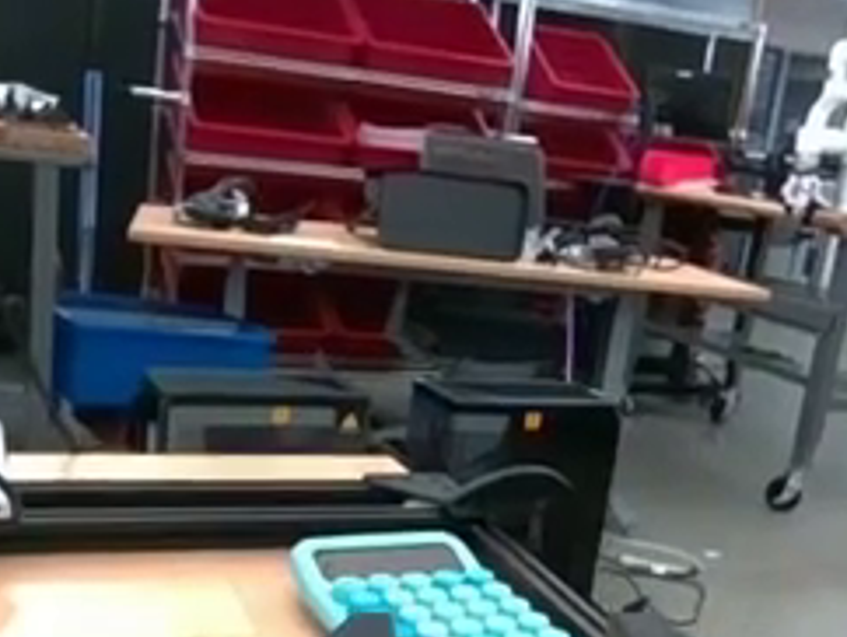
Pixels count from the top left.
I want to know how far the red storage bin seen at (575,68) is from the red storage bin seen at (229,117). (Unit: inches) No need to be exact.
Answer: 49in.
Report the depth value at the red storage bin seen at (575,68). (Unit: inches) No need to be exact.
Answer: 154in.
